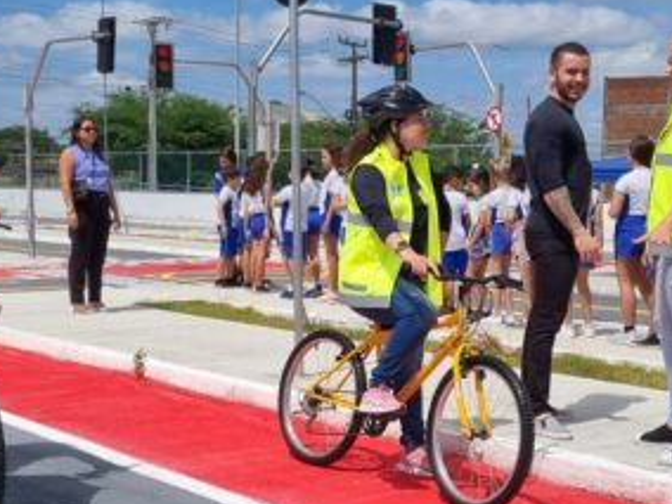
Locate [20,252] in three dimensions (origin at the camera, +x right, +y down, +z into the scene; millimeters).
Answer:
(-6496, 12, 27154)

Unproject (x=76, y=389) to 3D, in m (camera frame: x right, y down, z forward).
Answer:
(-1.91, 1.01, 9.62)

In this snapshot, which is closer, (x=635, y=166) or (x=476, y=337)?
(x=476, y=337)

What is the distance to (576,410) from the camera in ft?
26.6

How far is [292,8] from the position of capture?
9.72 meters

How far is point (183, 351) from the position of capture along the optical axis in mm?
10848

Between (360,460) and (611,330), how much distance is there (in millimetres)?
6229

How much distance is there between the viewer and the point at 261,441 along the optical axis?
7.75 meters

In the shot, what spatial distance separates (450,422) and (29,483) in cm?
214

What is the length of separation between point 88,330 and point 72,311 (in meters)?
1.72

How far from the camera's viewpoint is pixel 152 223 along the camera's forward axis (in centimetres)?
4452

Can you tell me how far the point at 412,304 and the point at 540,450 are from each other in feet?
3.46

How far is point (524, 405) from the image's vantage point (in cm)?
583

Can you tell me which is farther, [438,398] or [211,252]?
[211,252]

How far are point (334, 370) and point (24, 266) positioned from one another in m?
15.9

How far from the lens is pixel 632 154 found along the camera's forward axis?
1202cm

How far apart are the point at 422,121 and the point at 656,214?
4.20ft

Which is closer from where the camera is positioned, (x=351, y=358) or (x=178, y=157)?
(x=351, y=358)

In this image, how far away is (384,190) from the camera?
6471mm

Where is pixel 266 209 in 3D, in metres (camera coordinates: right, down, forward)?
(-0.84, -0.50, 16.04)

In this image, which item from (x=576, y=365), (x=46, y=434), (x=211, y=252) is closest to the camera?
(x=46, y=434)

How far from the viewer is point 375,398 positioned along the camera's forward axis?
6603mm

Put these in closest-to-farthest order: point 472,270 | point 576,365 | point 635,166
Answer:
point 576,365
point 635,166
point 472,270
